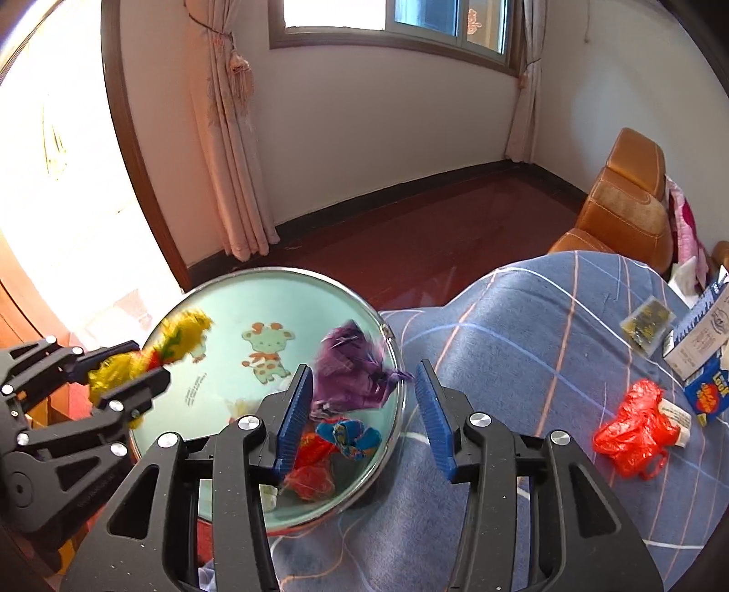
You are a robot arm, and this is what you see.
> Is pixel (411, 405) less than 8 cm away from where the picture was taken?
No.
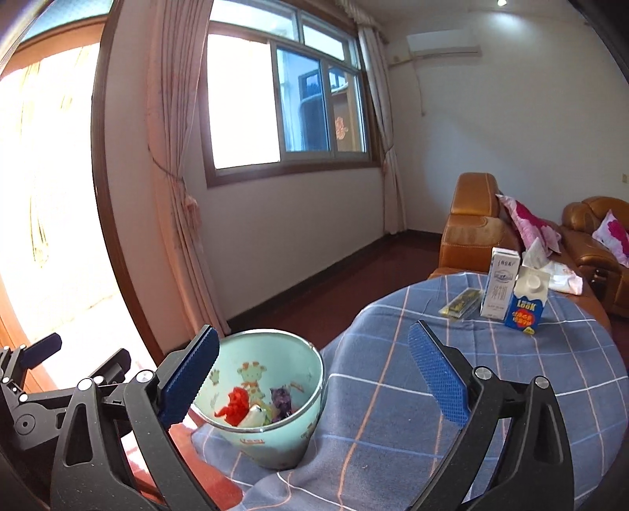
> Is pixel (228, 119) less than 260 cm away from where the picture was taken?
Yes.
